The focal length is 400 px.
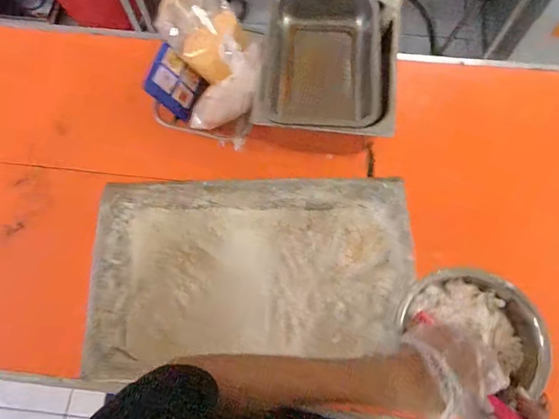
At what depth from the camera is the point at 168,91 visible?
83.6 cm

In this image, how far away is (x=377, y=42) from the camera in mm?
779

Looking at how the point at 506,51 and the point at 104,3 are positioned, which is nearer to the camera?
the point at 506,51

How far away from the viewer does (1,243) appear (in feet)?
2.984

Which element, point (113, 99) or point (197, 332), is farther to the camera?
point (113, 99)

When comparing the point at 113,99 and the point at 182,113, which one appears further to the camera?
the point at 113,99

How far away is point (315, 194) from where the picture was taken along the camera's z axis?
29.43 inches

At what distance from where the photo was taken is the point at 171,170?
3.897 feet

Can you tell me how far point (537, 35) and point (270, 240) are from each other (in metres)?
1.377

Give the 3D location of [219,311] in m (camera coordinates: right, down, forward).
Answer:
(-0.116, 0.197, 0.773)

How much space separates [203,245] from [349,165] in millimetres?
385

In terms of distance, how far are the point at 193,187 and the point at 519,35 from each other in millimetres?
1454

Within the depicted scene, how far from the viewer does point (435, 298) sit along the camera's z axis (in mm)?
533

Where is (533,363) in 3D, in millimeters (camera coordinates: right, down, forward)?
(316, 191, 499)

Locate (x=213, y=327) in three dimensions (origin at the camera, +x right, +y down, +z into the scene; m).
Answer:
(-0.125, 0.224, 0.762)

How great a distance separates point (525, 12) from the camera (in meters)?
1.475

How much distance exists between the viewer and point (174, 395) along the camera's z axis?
479 mm

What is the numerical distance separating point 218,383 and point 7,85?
0.963 meters

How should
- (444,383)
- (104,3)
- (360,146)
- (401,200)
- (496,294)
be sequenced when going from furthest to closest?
(104,3) > (360,146) > (401,200) > (496,294) > (444,383)

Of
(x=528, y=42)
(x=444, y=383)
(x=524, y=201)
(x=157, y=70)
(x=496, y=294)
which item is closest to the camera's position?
(x=444, y=383)

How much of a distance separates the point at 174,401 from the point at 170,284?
325 mm

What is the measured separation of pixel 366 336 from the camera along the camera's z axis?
0.766 m

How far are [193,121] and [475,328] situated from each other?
0.658 meters
